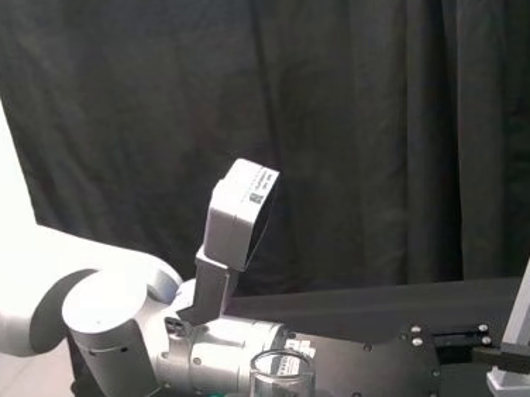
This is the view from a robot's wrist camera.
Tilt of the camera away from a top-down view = 74 degrees
